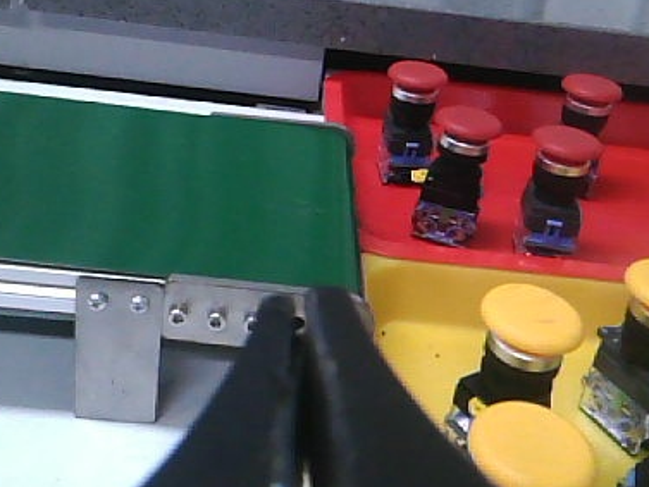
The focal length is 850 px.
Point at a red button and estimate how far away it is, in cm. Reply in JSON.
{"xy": [417, 76], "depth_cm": 52.9}
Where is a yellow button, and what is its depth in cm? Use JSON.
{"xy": [539, 460], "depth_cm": 25.4}
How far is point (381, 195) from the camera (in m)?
0.540
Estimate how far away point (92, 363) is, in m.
0.337
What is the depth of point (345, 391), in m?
0.087
